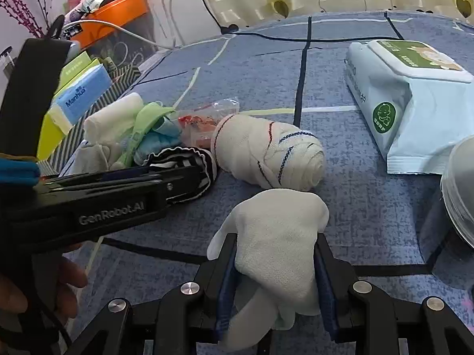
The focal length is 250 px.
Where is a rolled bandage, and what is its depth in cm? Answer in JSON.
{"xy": [270, 154], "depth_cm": 14.9}
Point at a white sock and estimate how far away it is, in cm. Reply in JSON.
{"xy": [278, 235], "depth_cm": 10.2}
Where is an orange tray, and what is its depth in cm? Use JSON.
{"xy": [117, 14], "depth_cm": 42.4}
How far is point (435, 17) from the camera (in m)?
0.353
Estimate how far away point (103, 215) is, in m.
0.090
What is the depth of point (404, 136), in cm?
13.0
